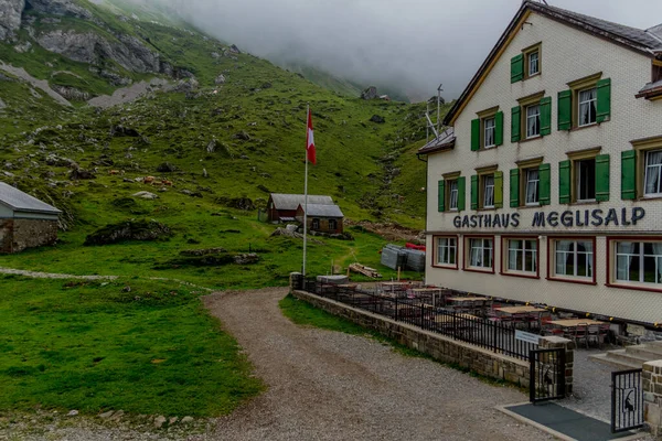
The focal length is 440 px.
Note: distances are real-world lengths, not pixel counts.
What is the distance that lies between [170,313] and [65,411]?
13097 millimetres

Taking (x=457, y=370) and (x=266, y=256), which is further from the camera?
(x=266, y=256)

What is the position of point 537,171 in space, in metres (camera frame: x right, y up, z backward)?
(11.43, 2.71, -24.41)

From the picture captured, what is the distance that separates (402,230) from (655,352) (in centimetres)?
5642

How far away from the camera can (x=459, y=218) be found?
2967 centimetres

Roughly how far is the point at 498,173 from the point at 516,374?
1558 centimetres

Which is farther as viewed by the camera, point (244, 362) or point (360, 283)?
point (360, 283)

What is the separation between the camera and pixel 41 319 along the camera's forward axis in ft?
75.8

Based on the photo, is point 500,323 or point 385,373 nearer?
point 385,373

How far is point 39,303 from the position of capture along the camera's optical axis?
26125 millimetres

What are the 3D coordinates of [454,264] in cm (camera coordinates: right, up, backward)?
(846, -300, -3039)

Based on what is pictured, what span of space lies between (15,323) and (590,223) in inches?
1116

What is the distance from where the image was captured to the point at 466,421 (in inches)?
438

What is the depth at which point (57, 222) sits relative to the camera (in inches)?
2002

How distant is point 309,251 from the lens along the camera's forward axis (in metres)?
49.8

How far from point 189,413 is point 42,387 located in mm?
5308

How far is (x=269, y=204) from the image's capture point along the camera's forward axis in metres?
71.4

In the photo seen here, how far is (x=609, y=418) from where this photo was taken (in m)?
11.1

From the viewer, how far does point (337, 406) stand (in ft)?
40.4

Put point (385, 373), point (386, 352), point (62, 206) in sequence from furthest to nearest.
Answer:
point (62, 206), point (386, 352), point (385, 373)

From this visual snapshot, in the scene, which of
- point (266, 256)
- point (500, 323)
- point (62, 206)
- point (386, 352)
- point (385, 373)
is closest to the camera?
point (385, 373)

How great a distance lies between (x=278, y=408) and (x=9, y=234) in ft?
145

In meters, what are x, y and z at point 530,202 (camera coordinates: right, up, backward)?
(11.18, 1.02, -24.80)
